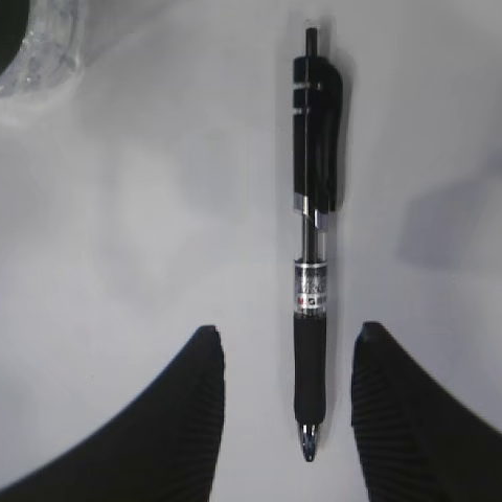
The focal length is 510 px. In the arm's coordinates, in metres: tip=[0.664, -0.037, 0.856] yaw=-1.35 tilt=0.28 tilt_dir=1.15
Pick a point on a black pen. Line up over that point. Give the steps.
Black pen: at (311, 263)
Spot straight below the gripper: (317, 265)
Offset right in the image ≈ -0.003 m
Offset up in the image ≈ 0.001 m
Image right, in the arm's axes = (cos(yaw), sin(yaw)) = (cos(-1.35), sin(-1.35)) = (0.219, -0.976)
Image up, in the arm's axes = (-sin(yaw), cos(yaw)) = (0.976, 0.219)
Move = offset right × image right + offset up × image up = -0.003 × (0.219, -0.976) + 0.001 × (0.976, 0.219) = (0.000, 0.003) m
New position = tip + move = (0.664, -0.037) + (0.000, 0.003) = (0.664, -0.034) m
Length of the move = √(0.000² + 0.003²) = 0.003 m
Lined up already (within 0.02 m)? 0.003 < 0.02, so yes
